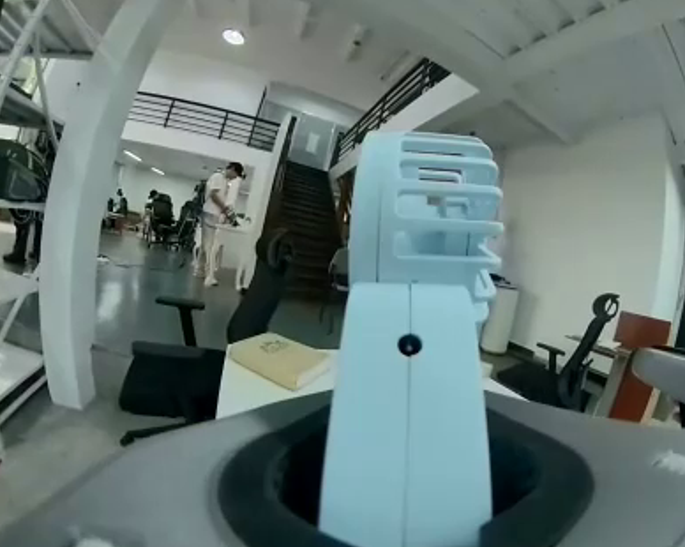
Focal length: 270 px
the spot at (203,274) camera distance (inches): 143.5
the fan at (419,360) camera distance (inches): 3.1
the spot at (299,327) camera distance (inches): 99.6
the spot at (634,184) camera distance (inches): 54.4
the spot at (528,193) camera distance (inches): 99.0
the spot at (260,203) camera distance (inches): 120.0
